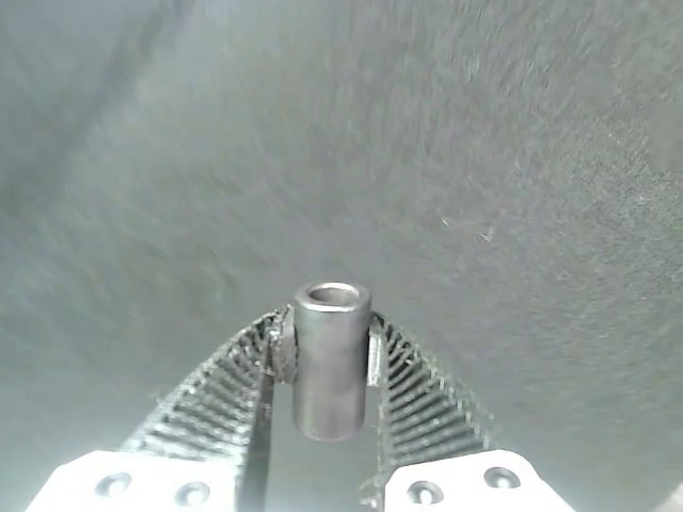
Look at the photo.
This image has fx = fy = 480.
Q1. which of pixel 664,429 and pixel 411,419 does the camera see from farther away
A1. Pixel 664,429 is further.

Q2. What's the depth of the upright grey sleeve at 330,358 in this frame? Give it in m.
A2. Depth: 0.122 m.

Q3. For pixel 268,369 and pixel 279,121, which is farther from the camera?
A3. Pixel 279,121, by depth.

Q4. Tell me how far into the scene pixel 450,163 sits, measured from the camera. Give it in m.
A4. 0.203 m or so.

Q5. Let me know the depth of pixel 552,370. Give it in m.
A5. The camera is 0.221 m from pixel 552,370.

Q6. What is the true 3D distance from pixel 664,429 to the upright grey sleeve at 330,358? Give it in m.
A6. Looks like 0.197 m.

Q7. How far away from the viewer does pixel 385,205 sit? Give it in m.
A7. The depth is 0.204 m.

